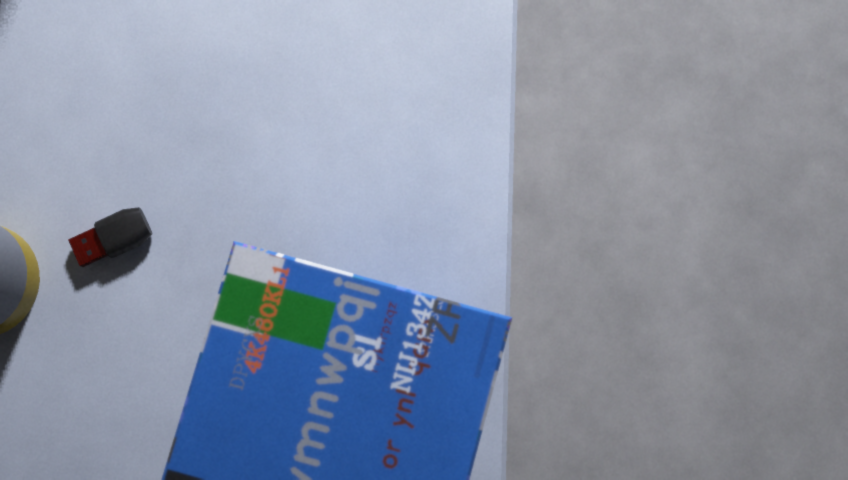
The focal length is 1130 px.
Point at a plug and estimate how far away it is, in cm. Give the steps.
Location: (111, 236)
Opposite edges: (74, 253), (146, 220)
Size in the image = sqrt((146 - 74)^2 + (253 - 220)^2) = 79 px
True size: about 3.2 cm
Depth = focal length * true size / size in the image = 1130 * 3.2 / 79 = 45.8 cm
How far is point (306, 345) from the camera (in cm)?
26.9
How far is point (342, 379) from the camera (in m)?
0.268
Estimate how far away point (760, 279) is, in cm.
110.3
